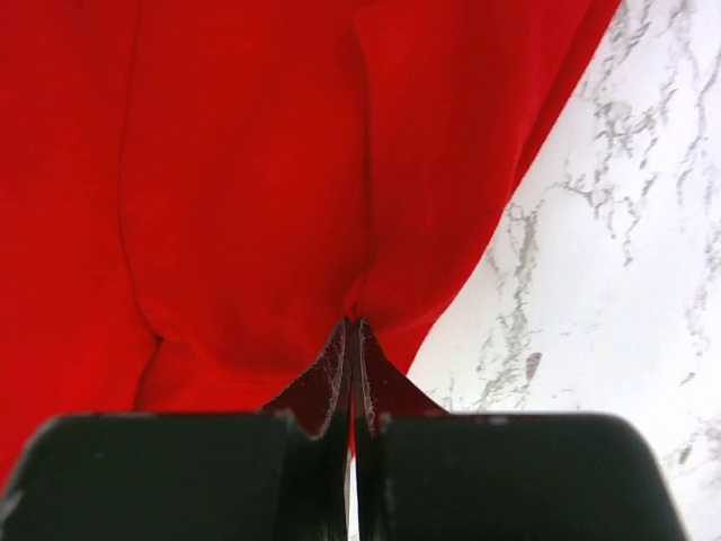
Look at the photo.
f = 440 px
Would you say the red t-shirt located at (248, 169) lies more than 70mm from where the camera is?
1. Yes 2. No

1

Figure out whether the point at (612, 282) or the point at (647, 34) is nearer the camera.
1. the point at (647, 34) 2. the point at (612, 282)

1

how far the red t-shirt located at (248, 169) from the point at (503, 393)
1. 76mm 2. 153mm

2

